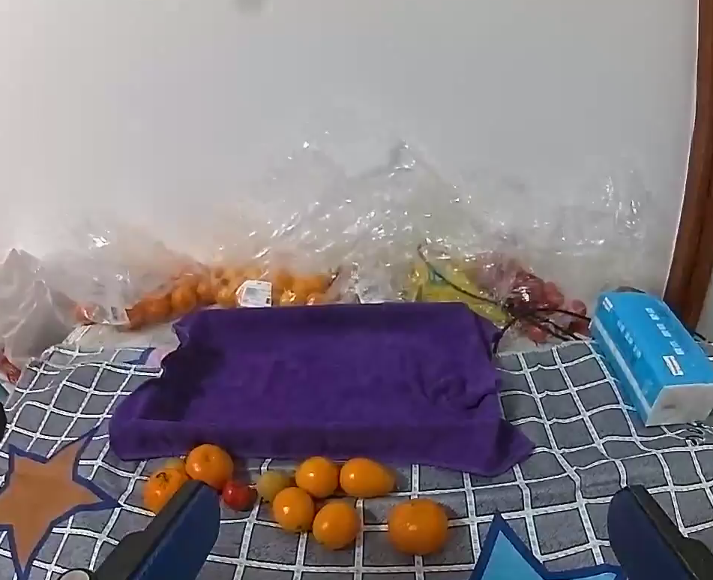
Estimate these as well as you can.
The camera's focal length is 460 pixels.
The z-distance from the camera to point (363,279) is 58.7 cm.
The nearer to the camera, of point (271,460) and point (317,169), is point (271,460).
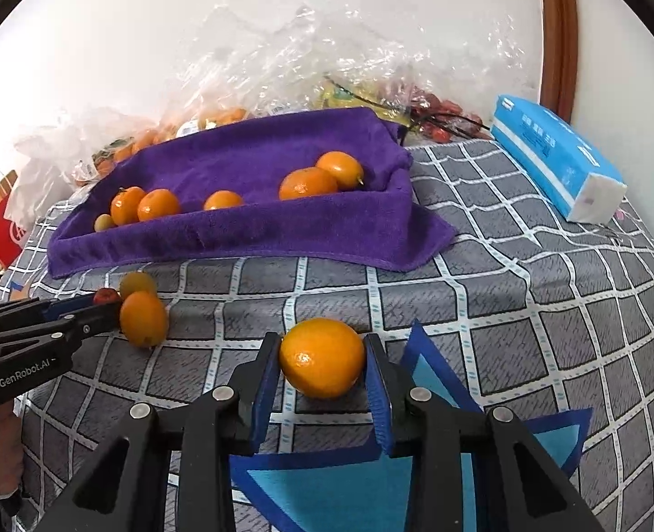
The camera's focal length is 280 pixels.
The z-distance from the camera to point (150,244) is 18.0 cm.
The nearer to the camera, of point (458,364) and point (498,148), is point (458,364).
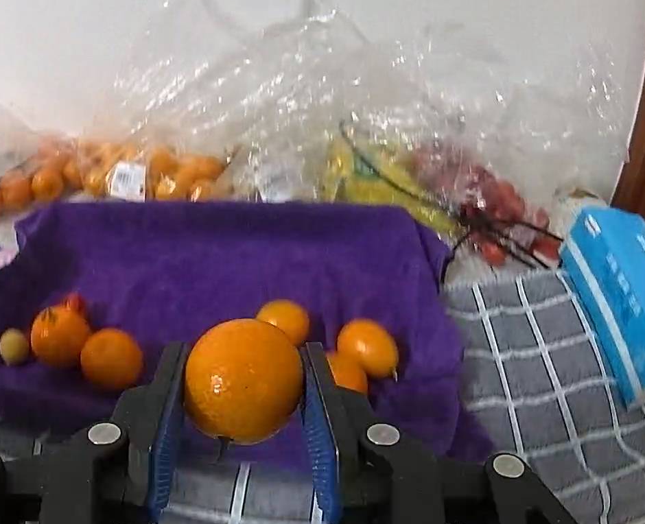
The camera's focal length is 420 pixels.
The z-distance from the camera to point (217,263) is 34.2 cm.
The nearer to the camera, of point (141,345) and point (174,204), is point (141,345).
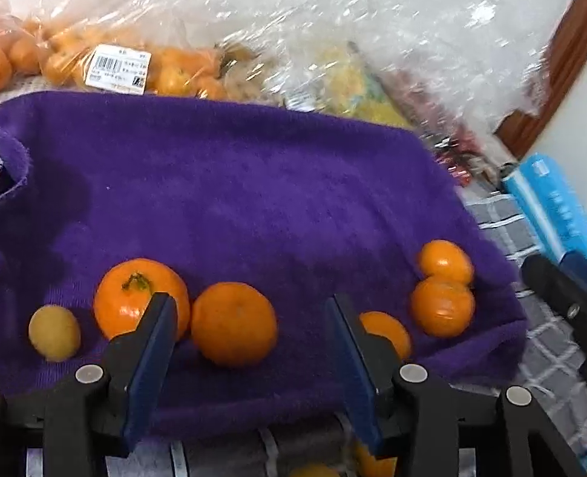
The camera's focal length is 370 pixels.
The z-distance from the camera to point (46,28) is 24.0 cm.
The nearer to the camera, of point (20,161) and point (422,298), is point (20,161).
